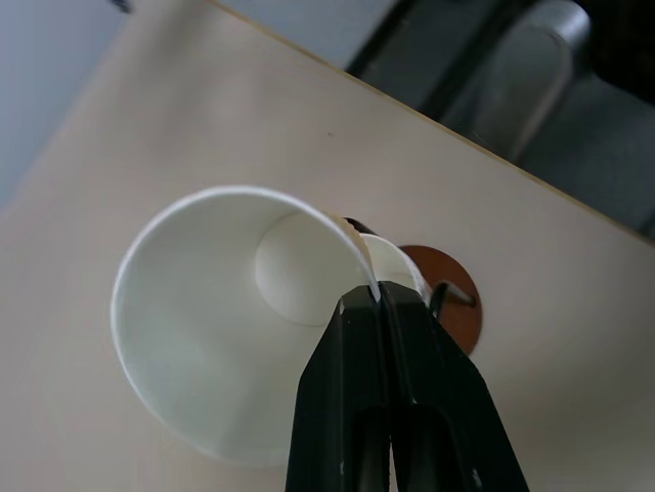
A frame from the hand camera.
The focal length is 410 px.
Question: Estimate how far from the lens the surface at (400,132) is.
a. 1.162 m
b. 0.612 m
c. 0.323 m
Answer: c

Question: how far is the surface at (447,67) from the surface at (163,340) in real life
a. 0.481 m
b. 0.247 m
c. 1.823 m
d. 0.936 m
Answer: d

Question: Does the surface at (187,344) appear closer to the camera than the surface at (280,246) in this picture?
a. Yes
b. No
Answer: a

Question: What is the depth value of the surface at (234,272)?
a. 0.084 m
b. 0.141 m
c. 0.050 m
Answer: b

